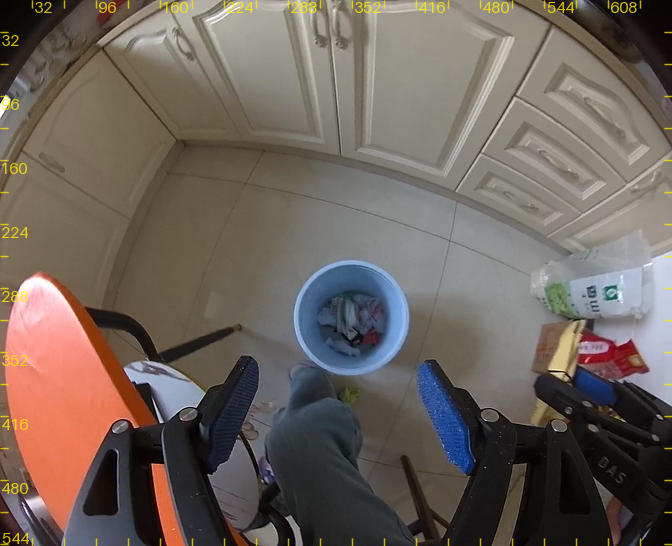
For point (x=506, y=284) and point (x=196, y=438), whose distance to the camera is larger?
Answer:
point (x=506, y=284)
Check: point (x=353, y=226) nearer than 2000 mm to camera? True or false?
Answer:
True
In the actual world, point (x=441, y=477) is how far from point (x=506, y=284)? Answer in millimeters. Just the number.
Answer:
695
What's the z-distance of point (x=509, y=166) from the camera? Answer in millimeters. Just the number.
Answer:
509
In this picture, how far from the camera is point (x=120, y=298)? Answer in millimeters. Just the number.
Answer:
825
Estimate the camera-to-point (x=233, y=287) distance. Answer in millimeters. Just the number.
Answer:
810
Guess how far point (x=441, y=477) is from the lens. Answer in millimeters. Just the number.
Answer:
679
